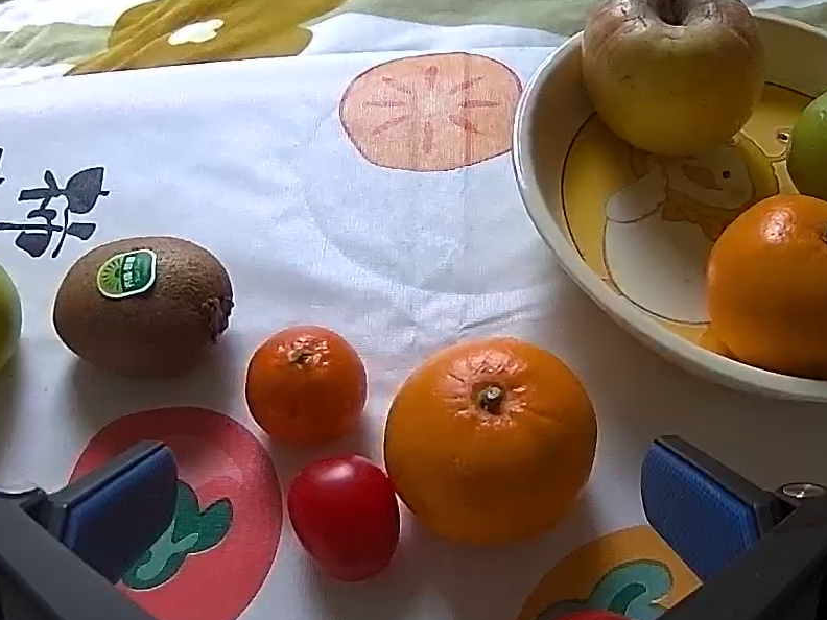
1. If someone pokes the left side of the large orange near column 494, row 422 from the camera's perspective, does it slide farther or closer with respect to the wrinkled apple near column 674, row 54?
closer
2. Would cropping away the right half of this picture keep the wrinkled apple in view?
no
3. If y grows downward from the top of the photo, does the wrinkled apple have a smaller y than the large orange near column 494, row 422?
yes
